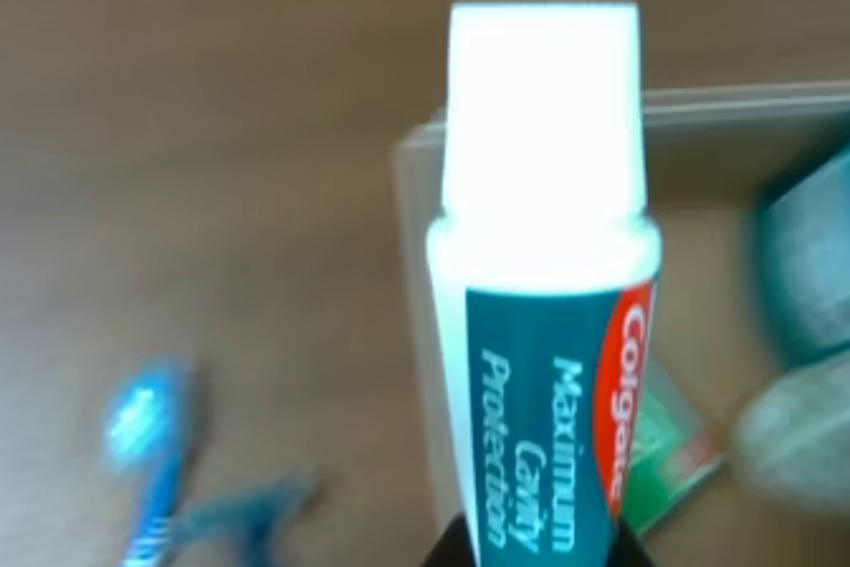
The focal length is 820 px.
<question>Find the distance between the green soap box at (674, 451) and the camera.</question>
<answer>The green soap box at (674, 451) appears at a camera distance of 302 mm.</answer>
